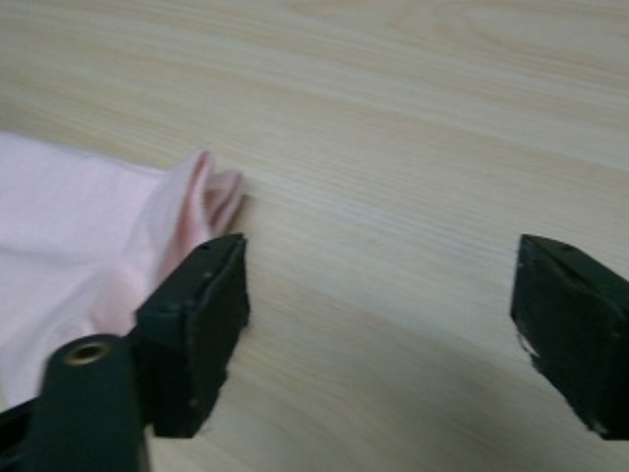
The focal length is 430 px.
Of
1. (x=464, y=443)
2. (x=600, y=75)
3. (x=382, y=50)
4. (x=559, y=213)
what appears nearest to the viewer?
(x=464, y=443)

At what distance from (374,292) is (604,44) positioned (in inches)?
5.58

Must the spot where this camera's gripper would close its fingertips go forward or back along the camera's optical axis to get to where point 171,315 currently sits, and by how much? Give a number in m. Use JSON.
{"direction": "back", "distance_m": 0.045}

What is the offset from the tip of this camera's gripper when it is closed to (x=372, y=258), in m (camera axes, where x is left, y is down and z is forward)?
(-0.004, 0.001, 0.034)

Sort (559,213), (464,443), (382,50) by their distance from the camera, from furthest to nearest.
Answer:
1. (382,50)
2. (559,213)
3. (464,443)

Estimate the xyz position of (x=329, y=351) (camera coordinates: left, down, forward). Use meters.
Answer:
(-0.005, 0.036, 0.134)

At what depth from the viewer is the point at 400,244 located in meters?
0.146

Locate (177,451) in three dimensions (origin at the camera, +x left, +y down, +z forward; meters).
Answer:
(0.040, 0.064, 0.129)

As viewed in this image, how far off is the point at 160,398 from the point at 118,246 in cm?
10.7

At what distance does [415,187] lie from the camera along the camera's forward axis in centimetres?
15.5

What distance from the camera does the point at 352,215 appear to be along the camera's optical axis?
156 millimetres

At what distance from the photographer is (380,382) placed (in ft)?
0.412

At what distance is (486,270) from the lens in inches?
5.30

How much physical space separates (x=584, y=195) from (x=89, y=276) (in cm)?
17.5

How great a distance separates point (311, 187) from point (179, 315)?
10.5 centimetres

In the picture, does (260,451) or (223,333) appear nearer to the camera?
(223,333)

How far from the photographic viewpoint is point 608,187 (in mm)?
138

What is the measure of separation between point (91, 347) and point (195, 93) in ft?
0.539

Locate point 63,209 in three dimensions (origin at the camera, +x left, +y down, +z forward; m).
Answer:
(0.100, -0.011, 0.177)

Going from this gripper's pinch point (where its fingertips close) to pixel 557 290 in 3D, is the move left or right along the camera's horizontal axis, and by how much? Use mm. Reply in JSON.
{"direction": "right", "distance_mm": 30}

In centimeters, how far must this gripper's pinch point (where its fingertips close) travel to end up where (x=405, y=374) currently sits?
3.9

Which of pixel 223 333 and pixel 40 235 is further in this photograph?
pixel 40 235

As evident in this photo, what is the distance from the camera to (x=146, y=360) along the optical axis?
0.225 ft

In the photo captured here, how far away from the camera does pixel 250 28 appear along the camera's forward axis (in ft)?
0.729

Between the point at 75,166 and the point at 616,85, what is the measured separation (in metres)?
0.223

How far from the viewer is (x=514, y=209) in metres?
0.142
